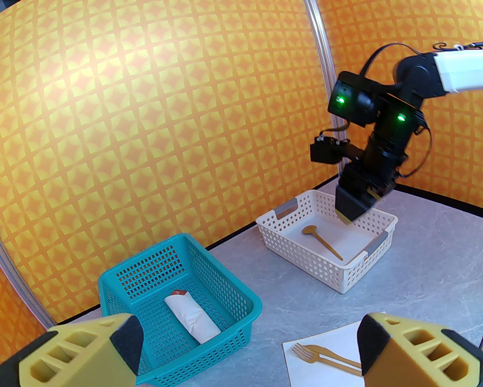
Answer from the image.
Q: How far away from the viewer does the utensil handle at (327, 362) sit?
A: 0.605 m
B: 0.325 m
A: B
Q: Would you say the fork at (307, 355) is less than 0.28 m from the gripper's fingertips?
A: No
B: Yes
A: A
Q: In the image from the wrist camera, what shift lines the gripper up on the utensil handle at (327, 362)?
A: right by 0.145 m; up by 0.295 m
B: left by 0.145 m; up by 0.295 m
C: right by 0.145 m; down by 0.295 m
D: left by 0.145 m; down by 0.295 m
A: C
Q: Straight-line distance, gripper fingertips to the white napkin at (185, 308)?
A: 0.436 m
B: 0.660 m
A: A
